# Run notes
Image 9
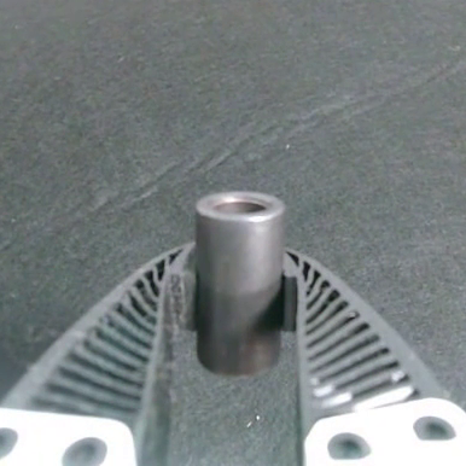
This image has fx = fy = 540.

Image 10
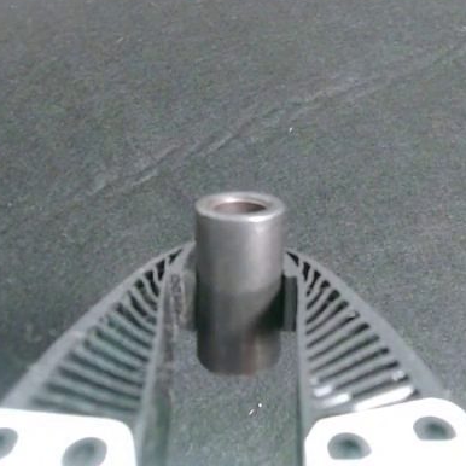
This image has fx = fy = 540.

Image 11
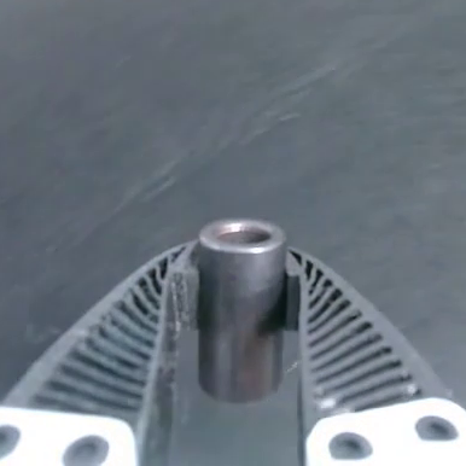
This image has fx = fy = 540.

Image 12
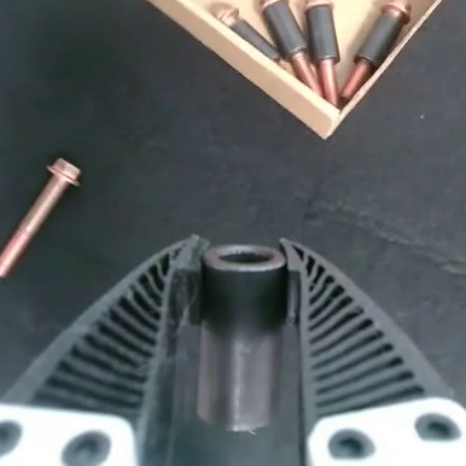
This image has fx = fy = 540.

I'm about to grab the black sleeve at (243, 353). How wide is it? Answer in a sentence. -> The black sleeve at (243, 353) is roughly 0.019 m across.
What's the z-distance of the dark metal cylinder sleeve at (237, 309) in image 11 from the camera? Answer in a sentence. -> The dark metal cylinder sleeve at (237, 309) in image 11 is at a depth of 0.120 m.
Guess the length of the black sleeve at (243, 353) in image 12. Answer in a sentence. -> Judging from the image, the black sleeve at (243, 353) in image 12 is about 0.043 m long.
